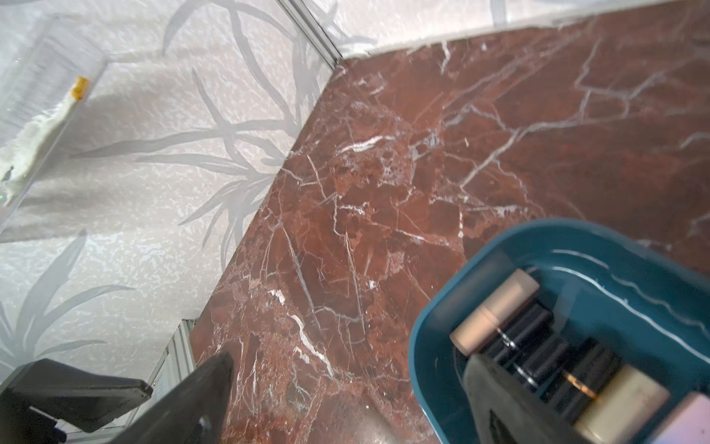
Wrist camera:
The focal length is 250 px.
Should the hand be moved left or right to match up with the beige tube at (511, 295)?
right

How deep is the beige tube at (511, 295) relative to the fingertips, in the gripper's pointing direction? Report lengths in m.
approx. 0.101 meters

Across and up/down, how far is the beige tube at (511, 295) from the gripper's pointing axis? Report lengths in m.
right 0.136 meters, then down 0.057 meters

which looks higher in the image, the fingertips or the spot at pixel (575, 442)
the fingertips

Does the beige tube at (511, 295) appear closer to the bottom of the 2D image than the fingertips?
no

